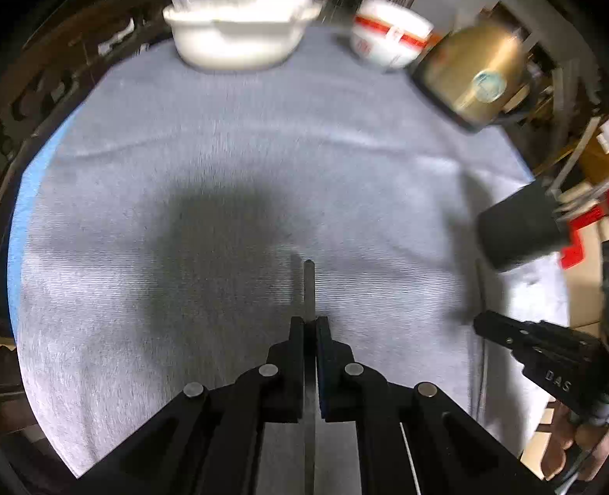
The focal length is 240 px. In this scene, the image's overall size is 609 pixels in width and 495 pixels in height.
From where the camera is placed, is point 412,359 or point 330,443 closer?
point 330,443

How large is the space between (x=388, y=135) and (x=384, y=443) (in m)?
0.26

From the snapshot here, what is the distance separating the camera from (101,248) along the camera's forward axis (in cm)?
12.0

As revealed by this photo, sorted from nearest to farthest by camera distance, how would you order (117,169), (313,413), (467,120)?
(313,413) < (117,169) < (467,120)

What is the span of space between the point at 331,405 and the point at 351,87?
31.7cm

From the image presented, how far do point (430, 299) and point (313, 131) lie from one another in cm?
17.6

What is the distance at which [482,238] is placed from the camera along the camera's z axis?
19.9cm

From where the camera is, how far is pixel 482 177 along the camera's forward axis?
0.861 ft

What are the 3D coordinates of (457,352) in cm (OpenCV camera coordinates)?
(13.3, 8.8, 16.0)

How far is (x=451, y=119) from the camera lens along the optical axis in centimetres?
28.6

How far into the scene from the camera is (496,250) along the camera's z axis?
0.19 meters

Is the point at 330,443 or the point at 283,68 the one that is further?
the point at 283,68

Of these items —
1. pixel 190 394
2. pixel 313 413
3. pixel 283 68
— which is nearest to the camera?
pixel 190 394

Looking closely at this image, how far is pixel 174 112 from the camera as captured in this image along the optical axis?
6.83 inches

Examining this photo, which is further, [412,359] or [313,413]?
[412,359]

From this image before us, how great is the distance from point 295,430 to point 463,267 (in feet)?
0.65

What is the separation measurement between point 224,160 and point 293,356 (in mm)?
147

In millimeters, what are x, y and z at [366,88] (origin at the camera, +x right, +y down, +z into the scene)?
(80, -211, 257)

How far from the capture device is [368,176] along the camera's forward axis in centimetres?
19.5

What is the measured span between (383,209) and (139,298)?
0.19m

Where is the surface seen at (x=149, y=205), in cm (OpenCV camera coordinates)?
(-10.8, -3.1, 14.0)

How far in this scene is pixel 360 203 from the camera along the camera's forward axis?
182 millimetres

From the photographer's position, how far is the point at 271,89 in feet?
0.69
